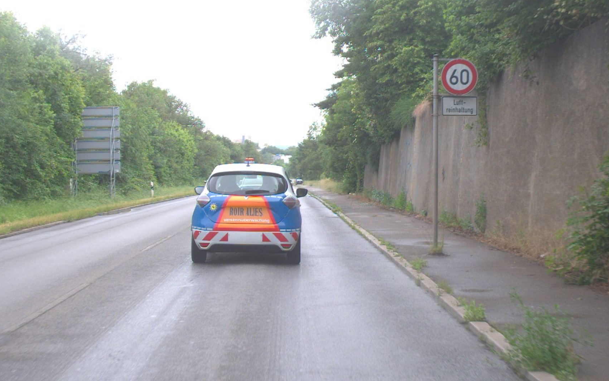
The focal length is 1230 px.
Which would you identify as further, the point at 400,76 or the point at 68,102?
the point at 68,102

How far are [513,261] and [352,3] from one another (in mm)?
29246

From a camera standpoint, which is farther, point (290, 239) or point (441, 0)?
point (441, 0)

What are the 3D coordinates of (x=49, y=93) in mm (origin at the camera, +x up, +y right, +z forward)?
(3974, -10516, 50556)

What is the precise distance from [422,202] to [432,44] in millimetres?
6192

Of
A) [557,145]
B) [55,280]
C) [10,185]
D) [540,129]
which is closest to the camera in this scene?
[55,280]

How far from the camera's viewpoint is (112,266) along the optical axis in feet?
59.9

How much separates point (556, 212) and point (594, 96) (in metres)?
2.59

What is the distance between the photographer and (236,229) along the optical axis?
59.2ft

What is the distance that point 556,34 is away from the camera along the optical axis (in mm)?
18387

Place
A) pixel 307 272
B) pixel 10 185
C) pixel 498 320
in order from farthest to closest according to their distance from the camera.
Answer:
1. pixel 10 185
2. pixel 307 272
3. pixel 498 320

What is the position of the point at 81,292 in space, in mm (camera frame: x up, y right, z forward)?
(-1195, -2646, 14571)

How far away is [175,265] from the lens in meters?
18.1

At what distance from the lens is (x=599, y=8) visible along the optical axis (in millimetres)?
15374

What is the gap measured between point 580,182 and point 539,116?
11.2ft

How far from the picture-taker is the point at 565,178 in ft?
60.5

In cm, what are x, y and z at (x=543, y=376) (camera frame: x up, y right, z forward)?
(-131, 169, 875)

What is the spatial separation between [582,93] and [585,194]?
1507 mm

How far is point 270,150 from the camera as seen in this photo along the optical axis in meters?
18.0

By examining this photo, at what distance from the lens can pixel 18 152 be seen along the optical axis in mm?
47702

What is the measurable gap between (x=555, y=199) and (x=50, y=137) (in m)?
34.1

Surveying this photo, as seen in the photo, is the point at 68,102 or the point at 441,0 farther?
the point at 68,102

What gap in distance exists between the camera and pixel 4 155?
42.9 meters
